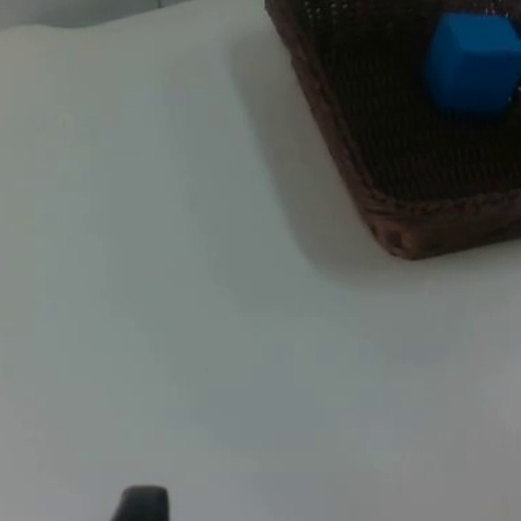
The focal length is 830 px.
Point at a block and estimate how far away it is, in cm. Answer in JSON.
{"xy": [474, 64], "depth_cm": 57.7}
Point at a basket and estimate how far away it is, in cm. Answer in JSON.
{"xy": [435, 234], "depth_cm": 48.9}
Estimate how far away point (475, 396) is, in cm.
47.0
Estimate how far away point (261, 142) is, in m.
0.621
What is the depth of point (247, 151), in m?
0.615
